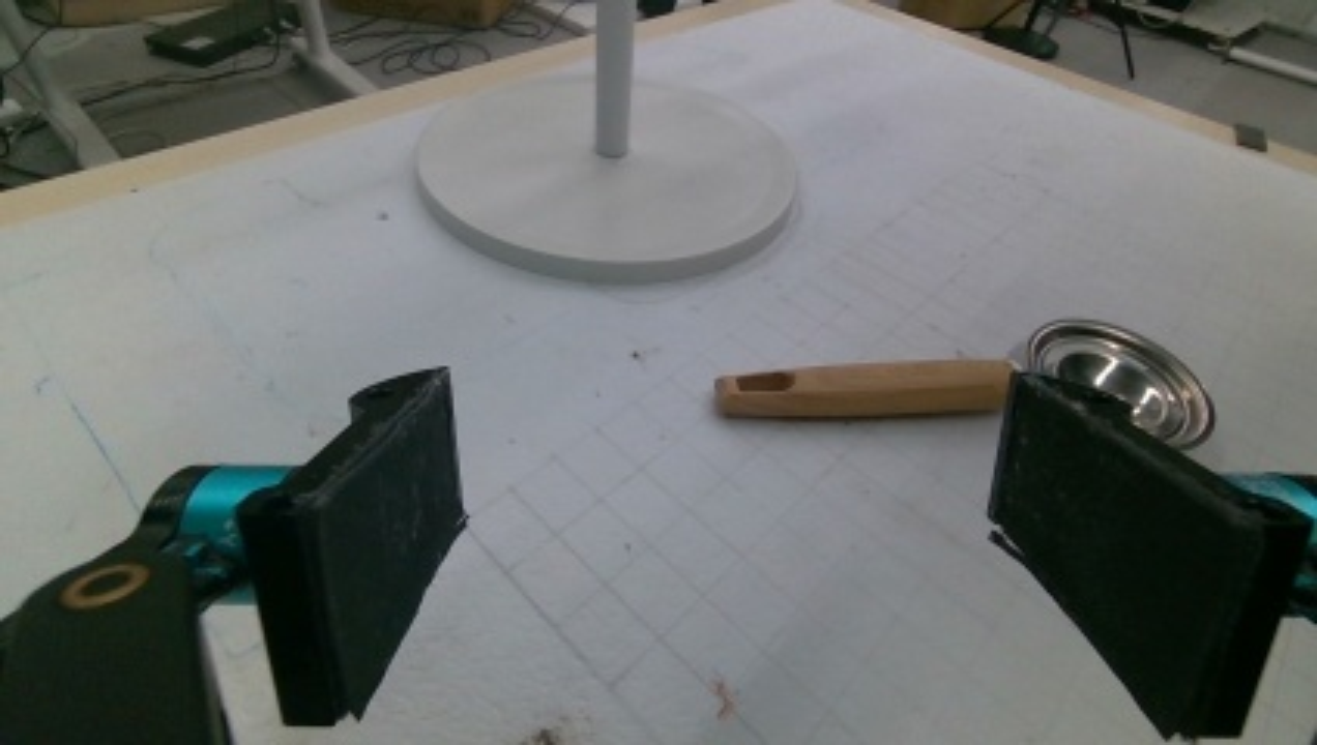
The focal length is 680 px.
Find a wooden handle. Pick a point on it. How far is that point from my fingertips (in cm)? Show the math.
Where the fingertips would meet: at (716, 416), depth ≈ 11.4 cm
Wooden handle: at (893, 389), depth ≈ 25.8 cm
Forward = object depth - fingertip depth = 25.8 - 11.4 = 14.4 cm
Right of the fingertips ≈ 8.0 cm
Down from the fingertips ≈ -0.1 cm
Total distance = √(forward² + right² + down²) = √(14.4² + 8.0² + (-0.1)²) = 16.5 cm
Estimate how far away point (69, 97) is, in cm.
141.4
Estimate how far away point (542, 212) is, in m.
0.328
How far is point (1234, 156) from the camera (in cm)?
48.0
